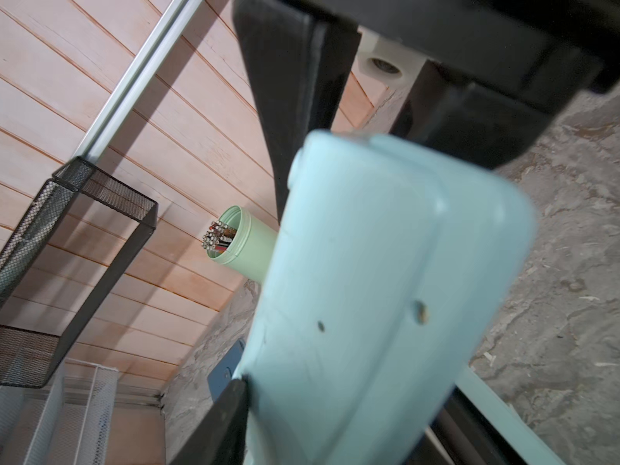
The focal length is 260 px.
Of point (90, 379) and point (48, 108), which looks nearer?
point (48, 108)

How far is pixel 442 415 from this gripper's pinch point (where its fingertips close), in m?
0.136

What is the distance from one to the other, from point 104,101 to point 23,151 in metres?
0.143

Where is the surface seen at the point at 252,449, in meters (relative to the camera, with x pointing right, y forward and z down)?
(-0.019, 0.085, 0.067)

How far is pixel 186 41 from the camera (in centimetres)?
43.9

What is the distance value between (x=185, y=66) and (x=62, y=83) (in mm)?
177

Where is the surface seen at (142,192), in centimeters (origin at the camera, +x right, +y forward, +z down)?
(-32.1, 49.6, -7.2)

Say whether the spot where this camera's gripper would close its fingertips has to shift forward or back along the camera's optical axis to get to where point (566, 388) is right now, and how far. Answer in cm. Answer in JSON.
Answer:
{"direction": "forward", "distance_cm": 13.3}

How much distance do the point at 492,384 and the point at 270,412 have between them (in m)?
0.280

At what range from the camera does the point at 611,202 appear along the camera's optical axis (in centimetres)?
26.4

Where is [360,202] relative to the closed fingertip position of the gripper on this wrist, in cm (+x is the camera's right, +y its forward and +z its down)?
(1.1, -4.3, -5.8)

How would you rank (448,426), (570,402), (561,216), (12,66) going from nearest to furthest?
(448,426) → (570,402) → (561,216) → (12,66)

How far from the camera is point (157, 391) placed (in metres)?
0.667

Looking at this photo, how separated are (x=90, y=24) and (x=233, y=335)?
54.1 centimetres

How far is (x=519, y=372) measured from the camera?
0.250m

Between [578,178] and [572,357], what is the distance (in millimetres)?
180

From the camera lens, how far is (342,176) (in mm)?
55

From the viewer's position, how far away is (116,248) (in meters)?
0.505

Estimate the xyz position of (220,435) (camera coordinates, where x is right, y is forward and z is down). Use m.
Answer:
(-0.022, 0.064, 0.048)

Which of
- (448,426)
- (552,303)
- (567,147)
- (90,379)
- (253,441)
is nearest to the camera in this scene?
(253,441)

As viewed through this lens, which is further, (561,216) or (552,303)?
(561,216)

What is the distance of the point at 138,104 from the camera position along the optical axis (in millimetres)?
442

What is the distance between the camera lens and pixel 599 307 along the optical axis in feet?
0.777

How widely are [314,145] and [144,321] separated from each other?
27.32 inches

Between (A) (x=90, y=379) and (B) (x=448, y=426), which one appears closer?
(B) (x=448, y=426)

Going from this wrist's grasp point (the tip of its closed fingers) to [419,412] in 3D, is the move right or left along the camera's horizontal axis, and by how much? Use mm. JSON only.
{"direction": "right", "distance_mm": 21}

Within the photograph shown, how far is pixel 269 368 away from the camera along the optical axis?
78mm
